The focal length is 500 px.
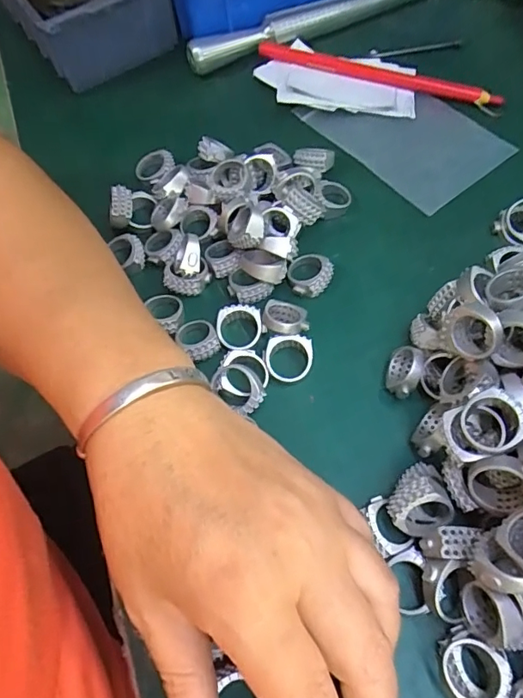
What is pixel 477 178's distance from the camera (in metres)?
0.30

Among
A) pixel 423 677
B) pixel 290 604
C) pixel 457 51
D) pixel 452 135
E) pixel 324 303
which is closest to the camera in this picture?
pixel 290 604

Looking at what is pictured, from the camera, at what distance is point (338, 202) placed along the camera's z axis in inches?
11.39

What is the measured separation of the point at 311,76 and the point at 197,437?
0.873ft

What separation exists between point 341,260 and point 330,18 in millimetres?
202

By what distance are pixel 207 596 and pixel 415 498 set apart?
91 mm

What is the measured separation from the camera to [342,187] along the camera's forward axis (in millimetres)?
290

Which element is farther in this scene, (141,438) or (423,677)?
(423,677)

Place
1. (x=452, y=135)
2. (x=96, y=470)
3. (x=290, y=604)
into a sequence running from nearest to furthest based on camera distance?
(x=290, y=604) < (x=96, y=470) < (x=452, y=135)

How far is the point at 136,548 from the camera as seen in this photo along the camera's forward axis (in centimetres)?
16.4

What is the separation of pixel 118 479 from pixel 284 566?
0.06 m

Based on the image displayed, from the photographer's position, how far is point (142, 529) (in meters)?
0.16

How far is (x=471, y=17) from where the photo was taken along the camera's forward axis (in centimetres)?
35.9

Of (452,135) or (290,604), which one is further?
(452,135)

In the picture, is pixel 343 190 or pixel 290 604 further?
pixel 343 190

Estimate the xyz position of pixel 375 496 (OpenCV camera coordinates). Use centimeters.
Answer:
(4.9, 6.3, 21.6)

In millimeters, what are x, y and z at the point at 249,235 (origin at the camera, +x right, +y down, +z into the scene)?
(-6, -58, 256)

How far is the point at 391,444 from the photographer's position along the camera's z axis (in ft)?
0.76

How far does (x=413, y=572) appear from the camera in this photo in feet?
0.68

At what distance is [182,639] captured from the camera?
0.567 feet

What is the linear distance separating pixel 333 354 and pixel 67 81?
29.4cm

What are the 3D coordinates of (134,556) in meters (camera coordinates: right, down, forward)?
(-0.041, 0.067, 0.165)

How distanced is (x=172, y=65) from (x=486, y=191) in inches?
9.33
